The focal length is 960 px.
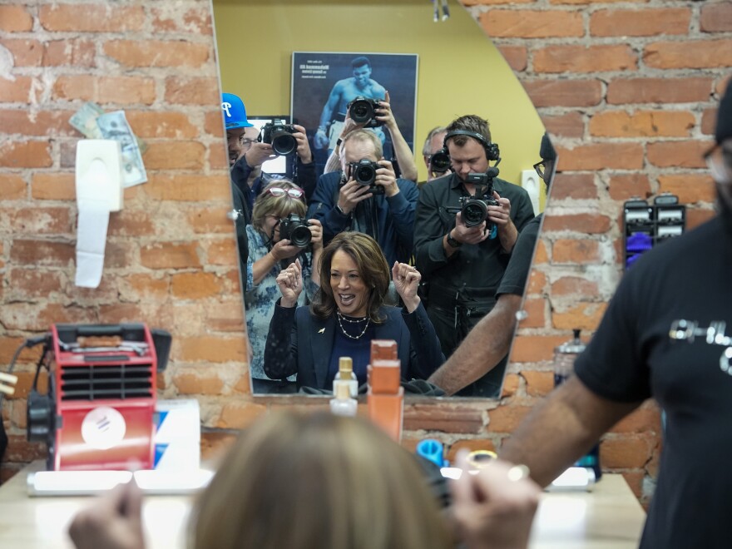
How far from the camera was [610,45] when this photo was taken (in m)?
2.56

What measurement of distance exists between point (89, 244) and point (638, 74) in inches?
60.7

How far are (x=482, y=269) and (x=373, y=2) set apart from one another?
786 millimetres

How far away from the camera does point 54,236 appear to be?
2.62 m

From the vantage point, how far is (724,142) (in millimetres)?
1472

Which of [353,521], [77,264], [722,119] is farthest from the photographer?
[77,264]

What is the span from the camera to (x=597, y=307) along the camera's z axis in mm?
2623

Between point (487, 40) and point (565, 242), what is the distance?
23.1 inches

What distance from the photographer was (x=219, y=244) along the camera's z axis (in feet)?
8.61

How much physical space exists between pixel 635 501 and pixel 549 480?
76cm

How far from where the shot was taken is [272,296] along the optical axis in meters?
2.65

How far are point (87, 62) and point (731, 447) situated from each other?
6.33 ft

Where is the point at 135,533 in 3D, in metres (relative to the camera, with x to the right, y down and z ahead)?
(-0.26, 0.30, 1.09)

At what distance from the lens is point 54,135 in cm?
260

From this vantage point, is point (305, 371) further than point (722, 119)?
Yes

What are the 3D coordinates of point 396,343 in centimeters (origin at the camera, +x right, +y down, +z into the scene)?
(8, 19, 258)

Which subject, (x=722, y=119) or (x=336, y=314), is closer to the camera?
(x=722, y=119)

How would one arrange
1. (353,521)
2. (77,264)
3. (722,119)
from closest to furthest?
(353,521) → (722,119) → (77,264)

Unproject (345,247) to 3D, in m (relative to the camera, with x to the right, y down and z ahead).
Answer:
(-0.06, -0.07, 2.64)

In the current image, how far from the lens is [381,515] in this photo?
2.98 feet

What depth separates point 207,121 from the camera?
8.55ft

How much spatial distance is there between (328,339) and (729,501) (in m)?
1.37

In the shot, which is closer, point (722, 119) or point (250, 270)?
point (722, 119)
